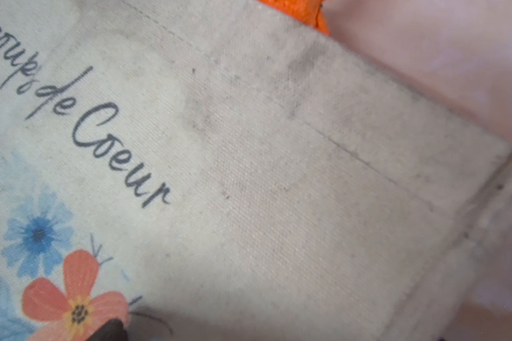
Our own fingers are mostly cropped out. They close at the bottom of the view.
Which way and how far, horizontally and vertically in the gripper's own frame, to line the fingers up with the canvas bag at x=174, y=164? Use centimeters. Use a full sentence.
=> Move the gripper 3.1 cm to the left and 4.3 cm up.
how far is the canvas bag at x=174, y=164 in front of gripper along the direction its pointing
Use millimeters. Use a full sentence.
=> Ignoring sideways offset, the canvas bag at x=174, y=164 is ahead of the fingertips along the approach axis by 30 mm.
